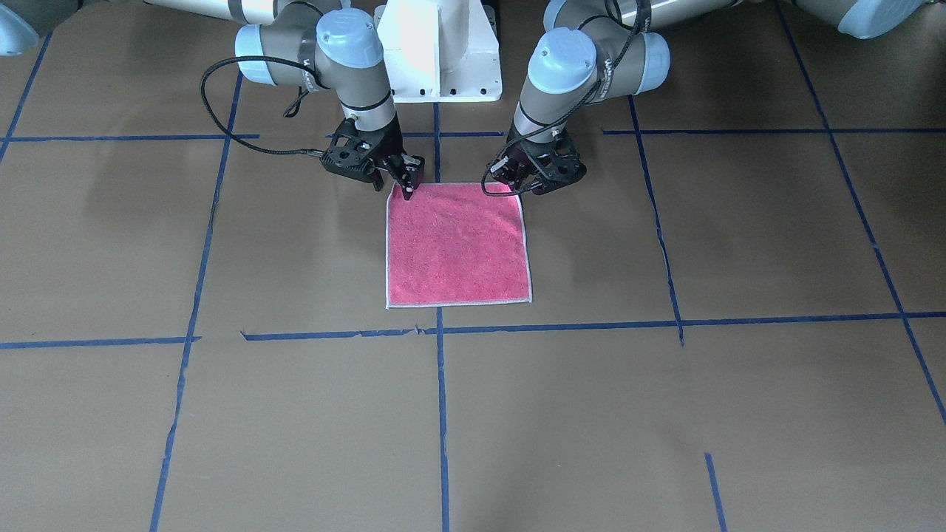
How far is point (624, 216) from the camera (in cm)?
93.8
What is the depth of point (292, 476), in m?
0.738
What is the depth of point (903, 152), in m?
1.030
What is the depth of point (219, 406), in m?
0.775
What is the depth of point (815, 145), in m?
1.021
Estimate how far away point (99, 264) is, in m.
0.854
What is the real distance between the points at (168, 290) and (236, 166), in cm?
25.7
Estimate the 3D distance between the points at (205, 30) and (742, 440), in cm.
127.8
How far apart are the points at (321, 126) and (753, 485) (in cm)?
96.0
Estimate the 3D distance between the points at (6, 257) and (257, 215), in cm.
40.4
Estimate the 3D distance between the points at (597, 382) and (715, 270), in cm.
30.1
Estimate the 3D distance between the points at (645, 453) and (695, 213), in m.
0.451
